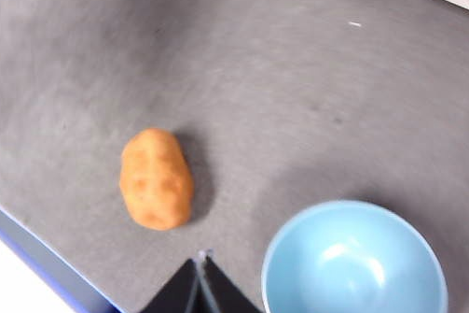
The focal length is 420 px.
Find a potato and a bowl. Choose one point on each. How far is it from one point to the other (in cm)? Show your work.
Potato: pixel (157, 179), depth ≈ 36.1 cm
Bowl: pixel (354, 278), depth ≈ 34.5 cm
Difference in the image plane ≈ 18.2 cm
Depth difference = 36.1 - 34.5 = 1.6 cm
Distance = sqrt(difference in the image plane^2 + depth difference^2) = sqrt(18.2^2 + 1.6^2) = 18.3 cm
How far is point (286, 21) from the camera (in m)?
0.41
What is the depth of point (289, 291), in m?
0.33
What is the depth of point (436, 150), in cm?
34.7
